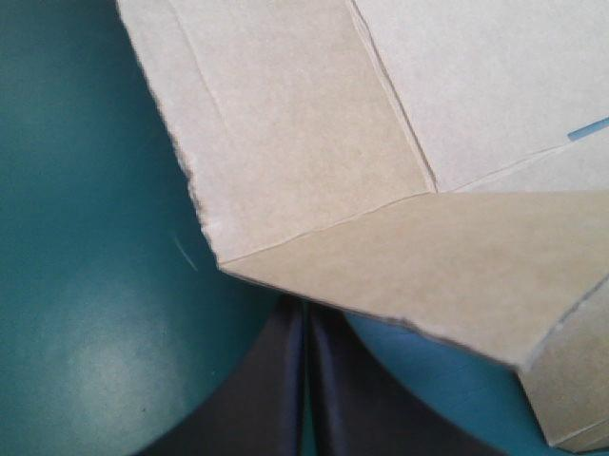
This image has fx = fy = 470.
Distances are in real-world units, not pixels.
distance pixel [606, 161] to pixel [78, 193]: 214 mm
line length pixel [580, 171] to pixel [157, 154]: 172 mm
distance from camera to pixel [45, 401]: 181 mm
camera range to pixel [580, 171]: 191 mm
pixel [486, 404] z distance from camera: 178 mm
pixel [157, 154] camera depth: 195 mm
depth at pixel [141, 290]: 187 mm
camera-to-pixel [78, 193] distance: 193 mm
